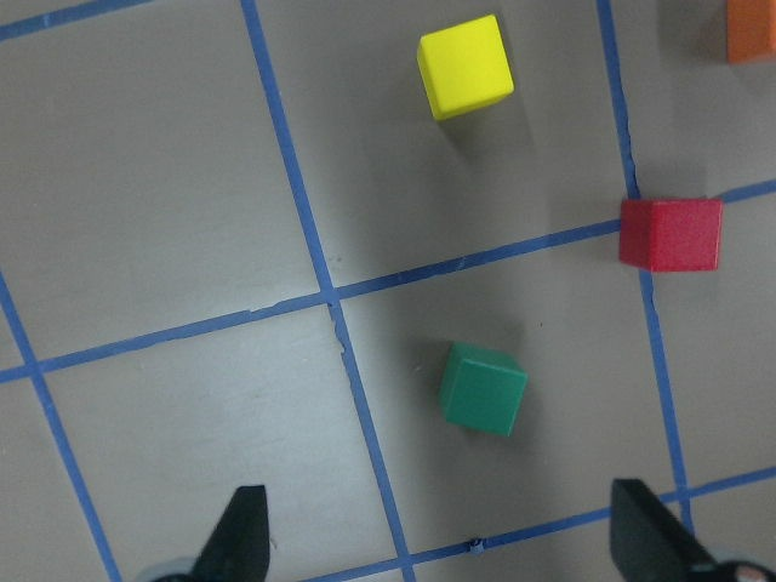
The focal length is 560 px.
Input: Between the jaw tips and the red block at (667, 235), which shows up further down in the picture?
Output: In the picture, the jaw tips appear further down.
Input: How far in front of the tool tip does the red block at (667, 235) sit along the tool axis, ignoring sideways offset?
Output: Something like 23.0 cm.
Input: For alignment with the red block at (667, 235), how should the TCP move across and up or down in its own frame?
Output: The gripper should go 17.2 cm to the right and 7.1 cm up.
